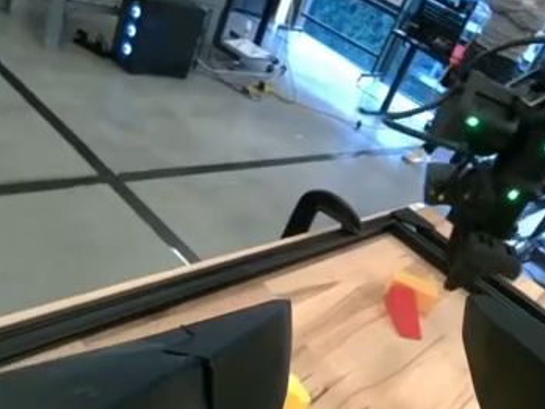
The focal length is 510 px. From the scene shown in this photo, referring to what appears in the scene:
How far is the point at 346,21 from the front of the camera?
17.094ft

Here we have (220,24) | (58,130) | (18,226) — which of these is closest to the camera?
(18,226)

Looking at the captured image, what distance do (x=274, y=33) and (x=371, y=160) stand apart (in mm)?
2188

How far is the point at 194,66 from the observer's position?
4121mm

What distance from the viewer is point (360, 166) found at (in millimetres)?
3647

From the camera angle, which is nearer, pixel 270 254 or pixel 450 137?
pixel 450 137

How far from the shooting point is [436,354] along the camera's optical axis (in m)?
0.555

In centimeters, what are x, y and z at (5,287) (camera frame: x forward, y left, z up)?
(158.0, 78.5, -24.8)

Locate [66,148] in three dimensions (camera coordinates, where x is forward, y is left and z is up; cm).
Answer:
(241.2, 91.7, 25.0)

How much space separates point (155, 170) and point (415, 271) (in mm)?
1998

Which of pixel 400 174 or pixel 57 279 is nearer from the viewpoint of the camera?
pixel 57 279

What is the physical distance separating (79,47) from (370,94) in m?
2.876

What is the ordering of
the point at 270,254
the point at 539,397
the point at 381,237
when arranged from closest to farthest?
the point at 539,397, the point at 270,254, the point at 381,237

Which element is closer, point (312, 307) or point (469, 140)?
point (469, 140)

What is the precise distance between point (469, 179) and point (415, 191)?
126.80 inches

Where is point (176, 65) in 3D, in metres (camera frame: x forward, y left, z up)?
(3.693, 0.658, 0.969)

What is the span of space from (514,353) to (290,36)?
5.825m

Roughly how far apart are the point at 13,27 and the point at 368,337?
141.17 inches

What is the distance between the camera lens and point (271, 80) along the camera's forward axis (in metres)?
4.625

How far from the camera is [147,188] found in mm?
2356

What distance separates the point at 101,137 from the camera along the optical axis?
2.625 meters

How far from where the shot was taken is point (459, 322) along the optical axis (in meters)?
0.633

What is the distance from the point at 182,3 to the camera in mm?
3440
